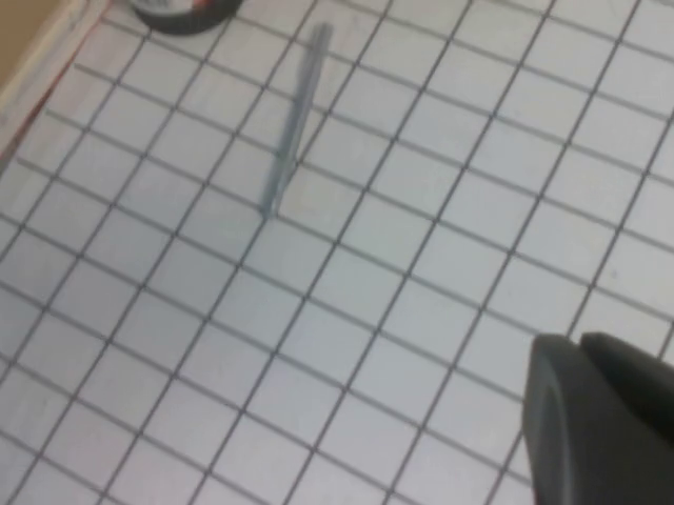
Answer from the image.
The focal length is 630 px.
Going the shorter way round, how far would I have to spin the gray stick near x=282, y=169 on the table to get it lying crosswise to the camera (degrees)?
75 deg
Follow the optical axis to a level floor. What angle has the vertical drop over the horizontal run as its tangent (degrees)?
73 deg
